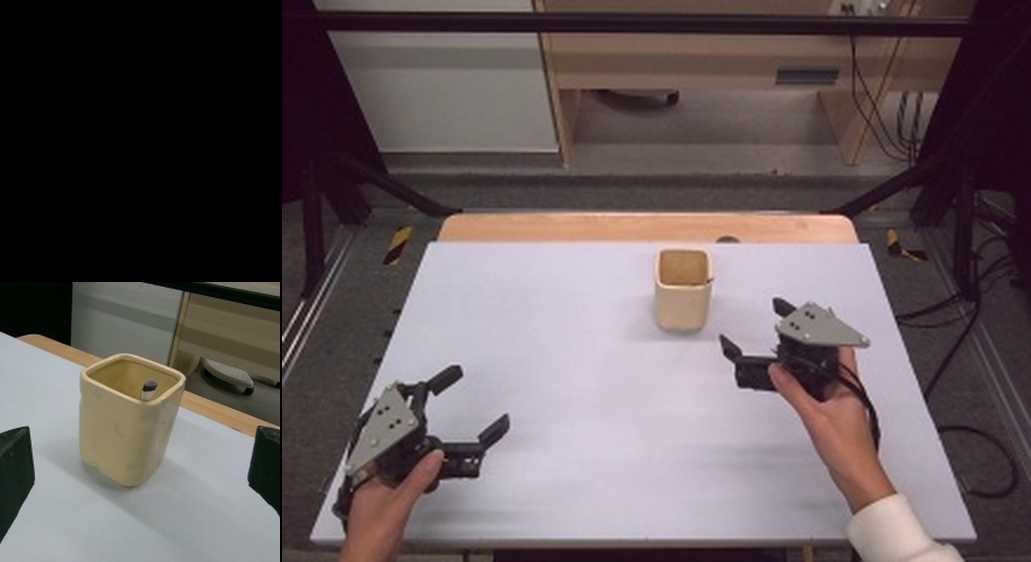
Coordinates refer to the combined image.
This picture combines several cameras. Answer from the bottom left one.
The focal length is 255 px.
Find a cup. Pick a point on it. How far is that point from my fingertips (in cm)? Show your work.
Where the fingertips would meet: at (139, 436), depth ~ 11.2 cm
Cup: at (130, 419), depth ~ 21.0 cm
Forward = object depth - fingertip depth = 21.0 - 11.2 = 9.8 cm
Right of the fingertips ~ 0.0 cm
Down from the fingertips ~ -0.9 cm
Distance = sqrt(forward**2 + right**2 + down**2) = sqrt(9.8**2 + 0.0**2 + (-0.9)**2) = 9.8 cm
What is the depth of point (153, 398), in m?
0.282
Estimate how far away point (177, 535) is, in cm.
22.9
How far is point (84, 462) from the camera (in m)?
0.291
